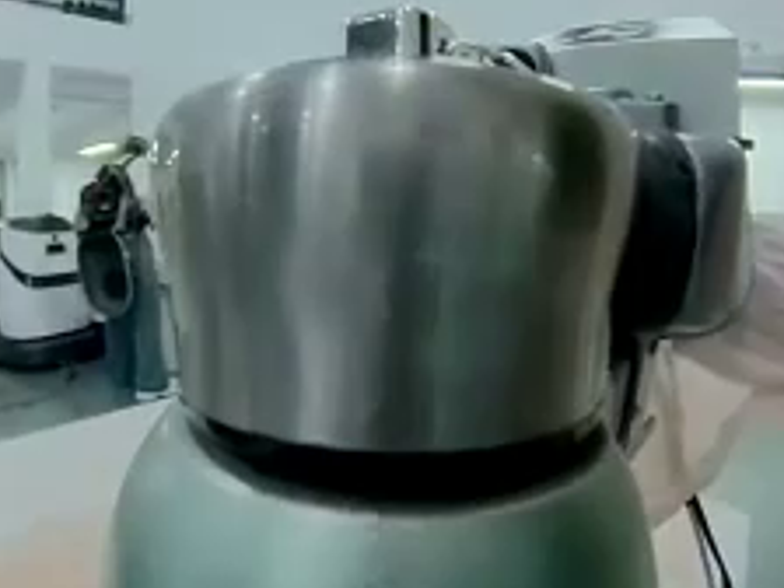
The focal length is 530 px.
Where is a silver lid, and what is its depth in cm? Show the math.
Location: (390, 243)
Endpoints: (393, 61), (393, 449)
Size in pixels = 449 - 61 = 388 px
Actual size: about 8.2 cm
Distance from the camera = focal length * actual size / size in pixels = 530 * 8.2 / 388 = 11.2 cm
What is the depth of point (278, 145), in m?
0.105
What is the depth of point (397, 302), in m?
0.105
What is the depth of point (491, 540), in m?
0.105
